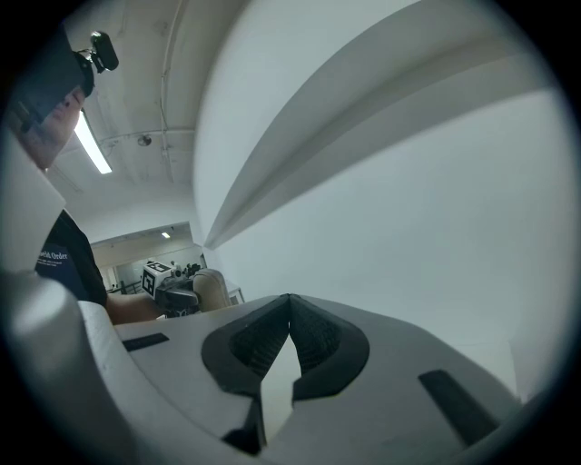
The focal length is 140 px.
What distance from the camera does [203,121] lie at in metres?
1.071

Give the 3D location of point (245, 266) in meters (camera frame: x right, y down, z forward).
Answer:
(-0.458, 0.358, 1.330)

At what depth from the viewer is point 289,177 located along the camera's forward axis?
603 mm

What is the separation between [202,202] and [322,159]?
177.6 cm

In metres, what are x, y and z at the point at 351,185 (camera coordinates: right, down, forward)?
(0.192, -0.143, 0.397)

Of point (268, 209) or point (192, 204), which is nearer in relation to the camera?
point (268, 209)

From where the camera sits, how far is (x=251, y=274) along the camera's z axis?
124.5 cm

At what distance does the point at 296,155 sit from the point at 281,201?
231mm

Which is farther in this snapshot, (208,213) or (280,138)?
(208,213)

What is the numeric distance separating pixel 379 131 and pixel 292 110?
9.74 inches

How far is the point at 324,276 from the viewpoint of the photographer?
56.2 centimetres

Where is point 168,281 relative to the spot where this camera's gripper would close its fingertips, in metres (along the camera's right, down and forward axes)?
(-0.281, 0.066, 0.141)

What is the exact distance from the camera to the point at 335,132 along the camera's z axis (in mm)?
388

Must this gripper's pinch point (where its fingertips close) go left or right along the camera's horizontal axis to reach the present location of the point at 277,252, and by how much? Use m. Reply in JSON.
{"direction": "left", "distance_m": 0.073}

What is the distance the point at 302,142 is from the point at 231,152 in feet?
1.153

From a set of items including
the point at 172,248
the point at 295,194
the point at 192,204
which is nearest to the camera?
the point at 295,194

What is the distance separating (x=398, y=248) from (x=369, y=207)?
0.142 m

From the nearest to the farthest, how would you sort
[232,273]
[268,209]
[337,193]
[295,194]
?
[337,193], [295,194], [268,209], [232,273]

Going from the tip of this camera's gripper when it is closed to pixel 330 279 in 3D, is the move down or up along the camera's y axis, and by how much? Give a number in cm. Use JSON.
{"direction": "down", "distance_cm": 14.6}

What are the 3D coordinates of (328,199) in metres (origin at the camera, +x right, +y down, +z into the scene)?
(0.135, -0.115, 0.476)

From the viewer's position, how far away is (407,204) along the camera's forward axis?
286 millimetres

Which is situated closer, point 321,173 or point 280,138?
point 280,138

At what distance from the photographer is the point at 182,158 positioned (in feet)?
7.141

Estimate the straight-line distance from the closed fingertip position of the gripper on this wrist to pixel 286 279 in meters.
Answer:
0.731

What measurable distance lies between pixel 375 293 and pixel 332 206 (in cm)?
33.5

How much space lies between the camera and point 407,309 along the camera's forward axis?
31.0 centimetres

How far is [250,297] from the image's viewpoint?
4.895 ft
